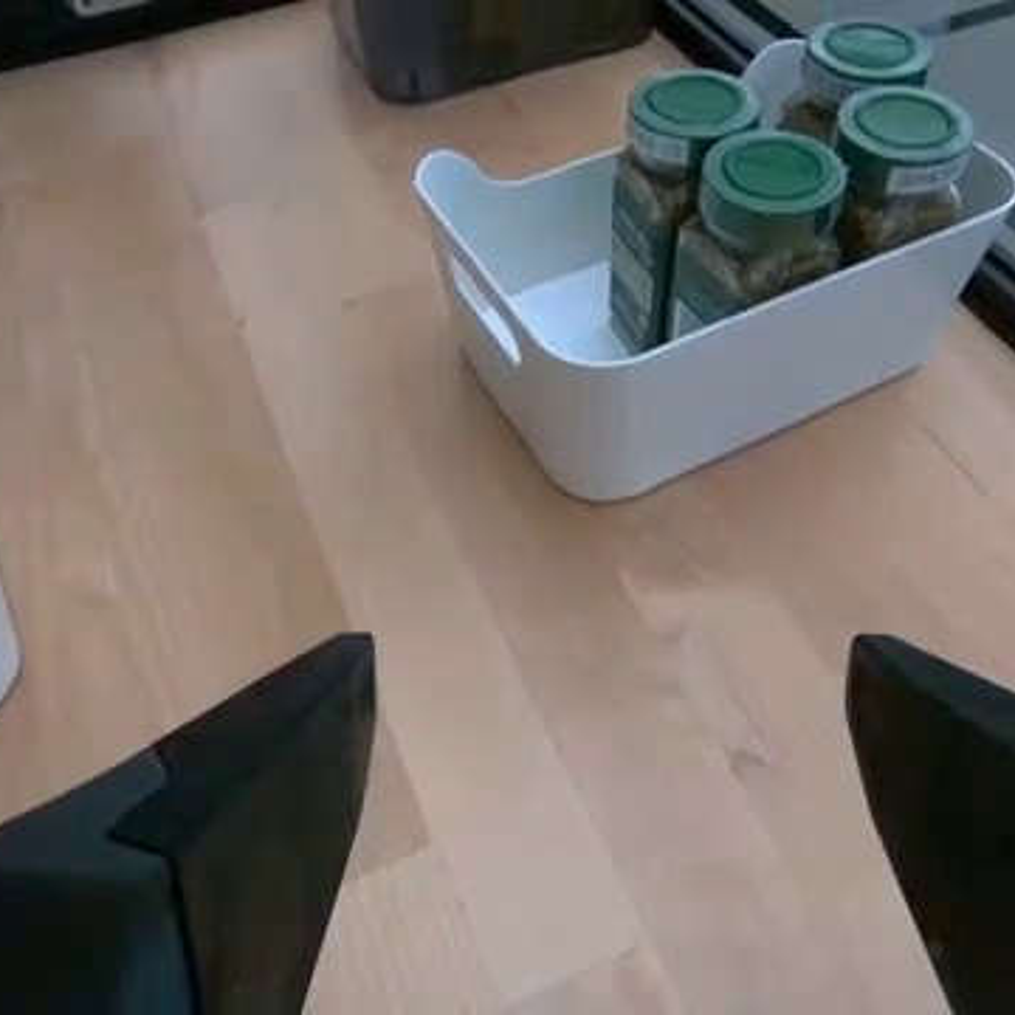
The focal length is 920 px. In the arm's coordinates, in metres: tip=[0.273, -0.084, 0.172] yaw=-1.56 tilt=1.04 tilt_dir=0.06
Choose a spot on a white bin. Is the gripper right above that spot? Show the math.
White bin: pixel (624, 418)
Spot straight below the gripper: (622, 987)
Error right in the picture ≈ 0.010 m
Error up in the picture ≈ 0.159 m
Picture right, in the arm's axes = (cos(yaw), sin(yaw)) = (cos(-1.56), sin(-1.56)) = (0.011, -1.000)
Picture up, in the arm's axes = (-sin(yaw), cos(yaw)) = (1.000, 0.011)
Move = error right × picture right + error up × picture up = 0.010 × (0.011, -1.000) + 0.159 × (1.000, 0.011) = (0.159, -0.008) m
Goal = tip + move = (0.273, -0.084) + (0.159, -0.008) = (0.432, -0.092) m
Distance to move = √(0.159² + (-0.008)²) = 0.159 m
Lined up (within 0.02 m)? 0.159 ≥ 0.02, so no
